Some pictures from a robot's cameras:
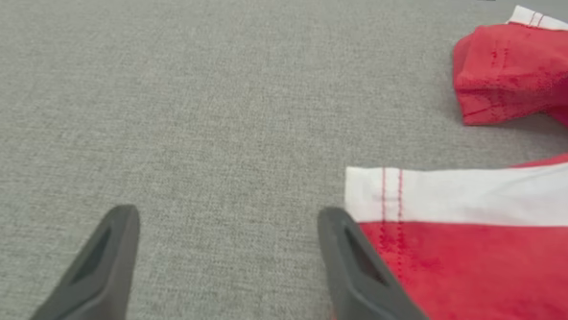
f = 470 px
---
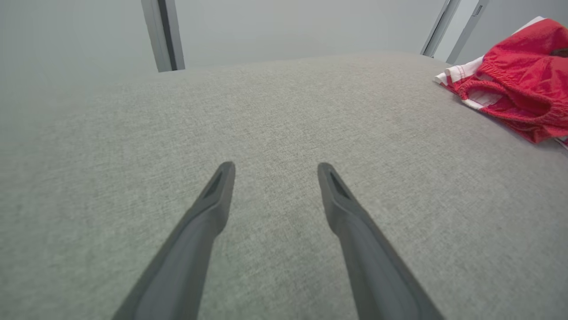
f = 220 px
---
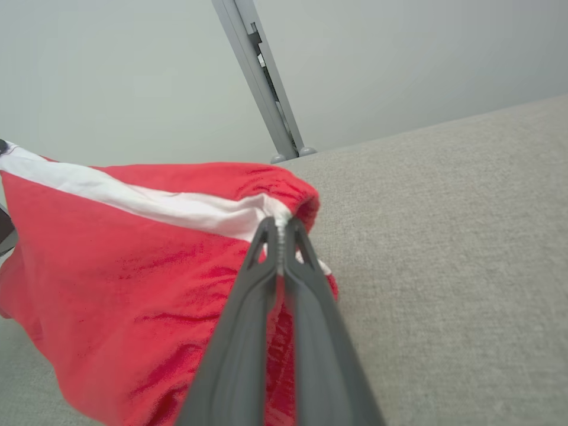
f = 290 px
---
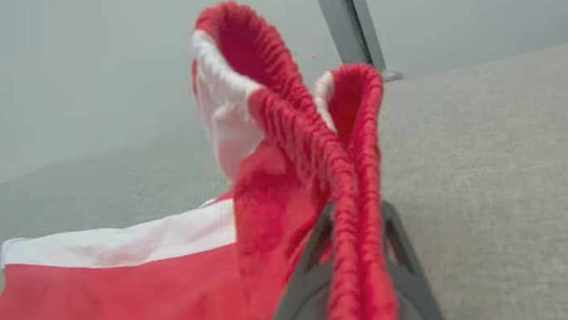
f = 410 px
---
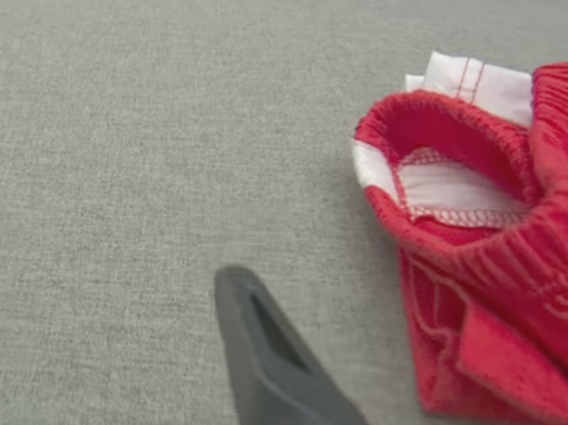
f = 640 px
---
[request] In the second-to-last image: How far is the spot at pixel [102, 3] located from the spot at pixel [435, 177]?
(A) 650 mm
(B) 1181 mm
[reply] A
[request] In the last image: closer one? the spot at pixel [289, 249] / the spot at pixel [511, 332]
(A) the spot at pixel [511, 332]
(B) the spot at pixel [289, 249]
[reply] A
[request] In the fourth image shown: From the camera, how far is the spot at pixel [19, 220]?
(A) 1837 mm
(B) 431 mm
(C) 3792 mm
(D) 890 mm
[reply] B
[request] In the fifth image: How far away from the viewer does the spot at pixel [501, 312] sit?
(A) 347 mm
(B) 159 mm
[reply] B
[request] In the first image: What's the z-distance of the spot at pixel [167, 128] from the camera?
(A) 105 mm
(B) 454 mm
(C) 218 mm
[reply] C
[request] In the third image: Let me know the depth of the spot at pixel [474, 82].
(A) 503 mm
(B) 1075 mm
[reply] A
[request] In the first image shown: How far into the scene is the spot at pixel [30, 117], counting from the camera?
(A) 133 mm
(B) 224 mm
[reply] B
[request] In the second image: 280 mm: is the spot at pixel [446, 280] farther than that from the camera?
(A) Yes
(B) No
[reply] B
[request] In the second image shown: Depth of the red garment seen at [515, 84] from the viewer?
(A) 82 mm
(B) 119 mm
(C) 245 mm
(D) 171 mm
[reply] C
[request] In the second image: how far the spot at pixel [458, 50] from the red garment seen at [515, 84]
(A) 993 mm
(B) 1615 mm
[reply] A
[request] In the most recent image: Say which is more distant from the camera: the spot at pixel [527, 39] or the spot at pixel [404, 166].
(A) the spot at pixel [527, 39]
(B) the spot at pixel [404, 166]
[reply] A
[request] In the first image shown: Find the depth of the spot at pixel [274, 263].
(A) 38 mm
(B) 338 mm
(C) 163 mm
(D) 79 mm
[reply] C
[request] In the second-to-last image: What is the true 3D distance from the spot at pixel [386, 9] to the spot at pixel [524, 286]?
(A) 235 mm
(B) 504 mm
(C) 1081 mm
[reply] B
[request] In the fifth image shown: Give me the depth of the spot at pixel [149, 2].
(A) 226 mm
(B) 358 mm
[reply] B
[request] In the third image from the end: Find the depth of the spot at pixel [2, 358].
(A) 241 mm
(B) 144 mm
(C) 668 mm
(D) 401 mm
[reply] A
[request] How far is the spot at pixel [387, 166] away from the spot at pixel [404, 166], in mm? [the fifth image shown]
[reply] 7 mm.
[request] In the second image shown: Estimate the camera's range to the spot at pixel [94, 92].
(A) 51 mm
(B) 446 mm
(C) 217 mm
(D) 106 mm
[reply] C
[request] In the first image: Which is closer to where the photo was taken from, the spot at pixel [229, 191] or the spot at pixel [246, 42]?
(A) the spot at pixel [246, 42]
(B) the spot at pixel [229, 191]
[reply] B
